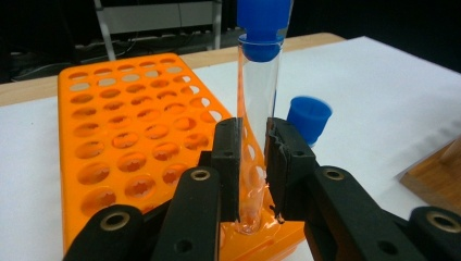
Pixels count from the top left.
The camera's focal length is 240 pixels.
Q: Suppose I mirror this picture across its vertical axis. Would the blue cap at column 309, row 113 then appear on the right or left?
A: left
Q: If one arm comes in from the left edge of the photo and another from the right, which arm is nearer to the orange rack at column 141, row 112, right or left?
A: left
